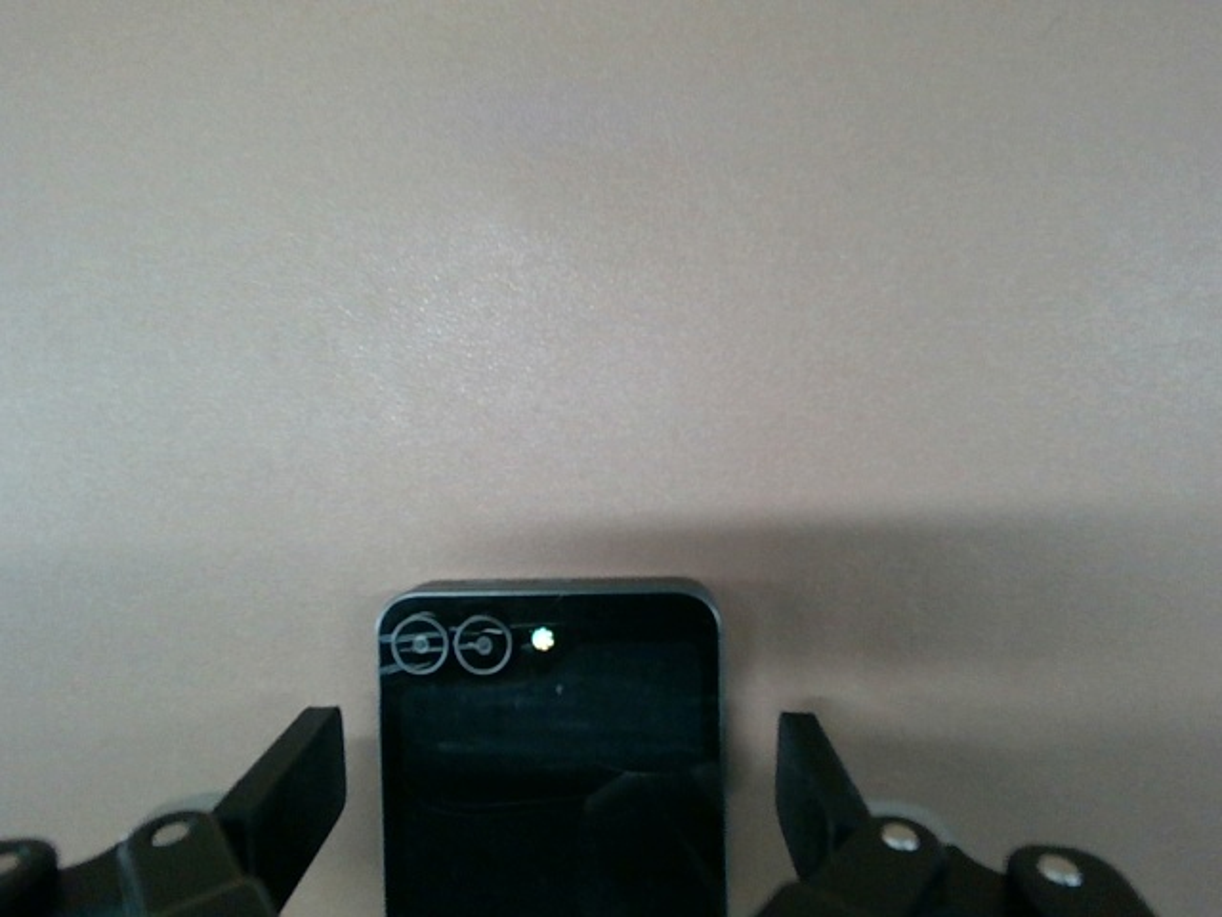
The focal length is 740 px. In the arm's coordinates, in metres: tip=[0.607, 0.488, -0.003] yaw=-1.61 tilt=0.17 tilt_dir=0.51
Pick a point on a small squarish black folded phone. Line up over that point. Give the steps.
Small squarish black folded phone: at (554, 746)
Spot straight below the gripper: (567, 730)
Offset right in the picture ≈ -0.001 m
Offset up in the picture ≈ 0.000 m
Picture right, in the arm's axes = (cos(yaw), sin(yaw)) = (cos(-1.61), sin(-1.61)) = (-0.039, -0.999)
Picture up, in the arm's axes = (-sin(yaw), cos(yaw)) = (0.999, -0.039)
Move = offset right × picture right + offset up × picture up = -0.001 × (-0.039, -0.999) + 0.000 × (0.999, -0.039) = (0.000, 0.001) m
New position = tip + move = (0.607, 0.488) + (0.000, 0.001) = (0.607, 0.489) m
Distance to move = √(0.000² + 0.001²) = 0.001 m
Lined up before moving (within 0.02 m)? 0.001 < 0.02, so yes
